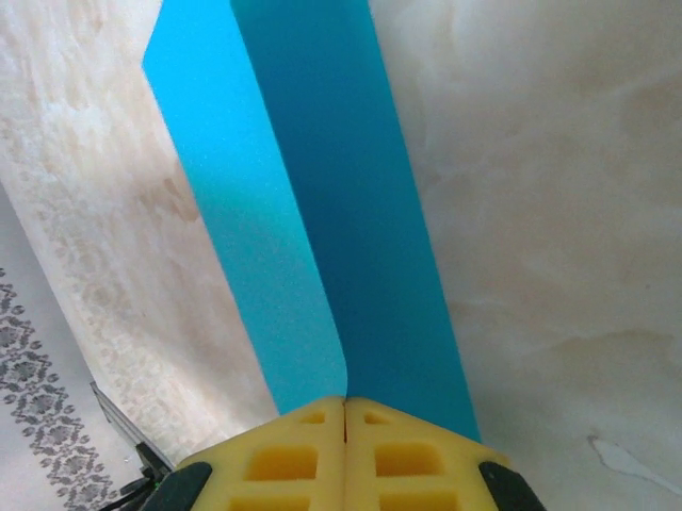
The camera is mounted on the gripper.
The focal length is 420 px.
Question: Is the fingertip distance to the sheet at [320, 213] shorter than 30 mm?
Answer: no

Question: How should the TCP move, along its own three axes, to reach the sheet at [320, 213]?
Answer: left 5 mm, up 45 mm, forward 9 mm

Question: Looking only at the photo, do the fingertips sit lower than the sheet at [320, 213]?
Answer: yes

